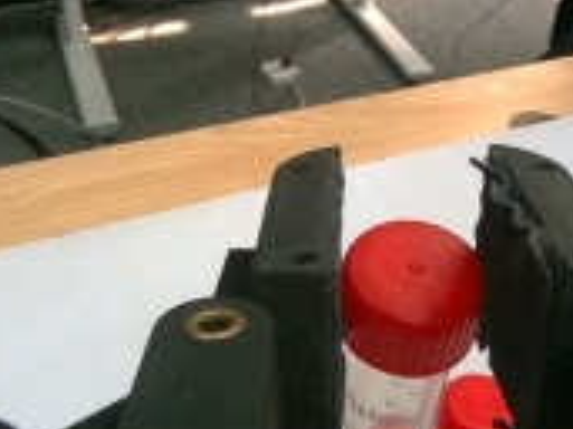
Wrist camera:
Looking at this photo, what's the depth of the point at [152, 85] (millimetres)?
1653 millimetres.
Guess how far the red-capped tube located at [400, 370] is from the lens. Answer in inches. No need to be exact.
4 inches from the camera.
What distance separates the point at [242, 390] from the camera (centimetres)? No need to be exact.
Roughly 6 centimetres from the viewpoint.
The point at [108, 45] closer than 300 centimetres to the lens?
Yes.
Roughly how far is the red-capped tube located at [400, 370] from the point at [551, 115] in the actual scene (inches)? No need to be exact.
Estimated: 20 inches.
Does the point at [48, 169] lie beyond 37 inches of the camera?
No.
